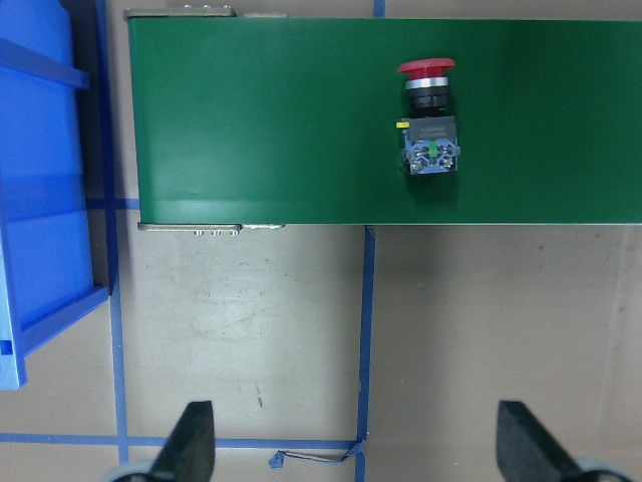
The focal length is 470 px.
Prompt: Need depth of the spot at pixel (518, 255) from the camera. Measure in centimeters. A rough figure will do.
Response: approximately 44 centimeters

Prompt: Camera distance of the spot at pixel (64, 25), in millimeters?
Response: approximately 383 millimeters

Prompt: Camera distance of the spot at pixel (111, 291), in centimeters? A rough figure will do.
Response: approximately 44 centimeters

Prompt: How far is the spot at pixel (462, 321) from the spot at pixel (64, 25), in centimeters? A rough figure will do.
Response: approximately 44 centimeters

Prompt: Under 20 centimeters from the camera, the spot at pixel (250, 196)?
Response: no

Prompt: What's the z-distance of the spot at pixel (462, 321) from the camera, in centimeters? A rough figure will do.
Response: approximately 45 centimeters

